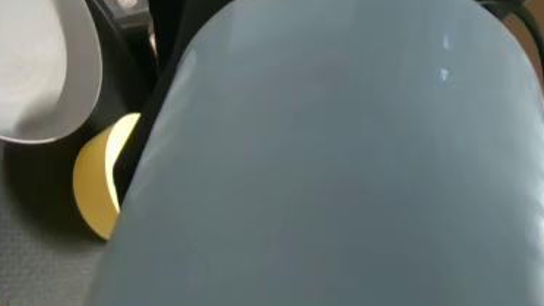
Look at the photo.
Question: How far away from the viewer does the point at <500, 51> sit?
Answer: Approximately 90 mm

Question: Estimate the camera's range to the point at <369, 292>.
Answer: Approximately 59 mm

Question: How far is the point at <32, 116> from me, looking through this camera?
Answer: Approximately 395 mm

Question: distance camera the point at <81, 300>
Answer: Approximately 391 mm

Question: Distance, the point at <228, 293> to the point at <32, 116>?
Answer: Approximately 378 mm

